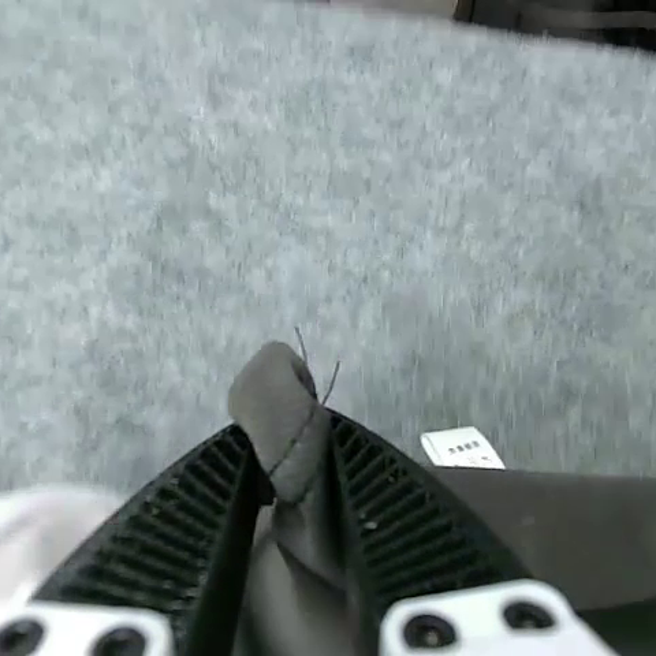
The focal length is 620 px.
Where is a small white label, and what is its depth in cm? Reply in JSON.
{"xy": [455, 446], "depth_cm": 19.4}
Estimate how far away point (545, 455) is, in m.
0.194
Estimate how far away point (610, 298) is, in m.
0.208
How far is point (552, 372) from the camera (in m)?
0.201
